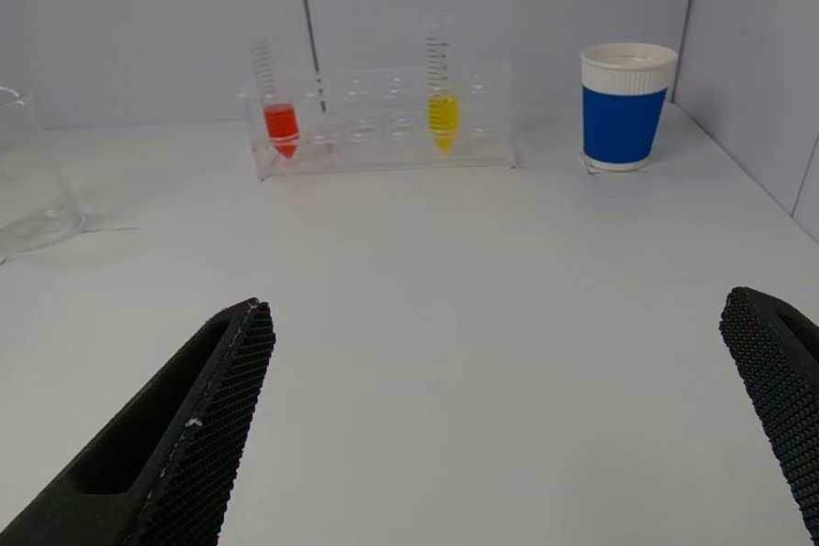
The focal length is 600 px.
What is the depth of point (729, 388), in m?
0.304
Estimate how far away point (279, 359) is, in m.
0.337
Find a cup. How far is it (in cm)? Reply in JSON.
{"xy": [628, 69], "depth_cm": 46.0}
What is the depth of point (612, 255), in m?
0.413
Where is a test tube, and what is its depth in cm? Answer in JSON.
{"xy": [274, 99], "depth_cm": 54.0}
